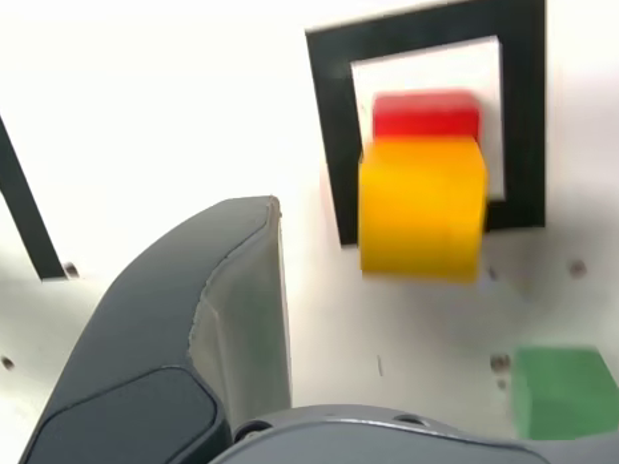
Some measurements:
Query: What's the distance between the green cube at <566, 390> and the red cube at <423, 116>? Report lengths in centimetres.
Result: Roughly 14.7 centimetres.
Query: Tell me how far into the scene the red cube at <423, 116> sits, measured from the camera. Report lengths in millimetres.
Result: Roughly 199 millimetres.
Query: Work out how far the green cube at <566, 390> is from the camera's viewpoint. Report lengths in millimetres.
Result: Roughly 246 millimetres.
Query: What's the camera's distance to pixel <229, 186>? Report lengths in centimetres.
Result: Roughly 26.6 centimetres.
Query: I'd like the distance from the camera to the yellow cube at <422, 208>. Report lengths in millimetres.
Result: Roughly 175 millimetres.
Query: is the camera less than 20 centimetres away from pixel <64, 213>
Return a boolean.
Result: False
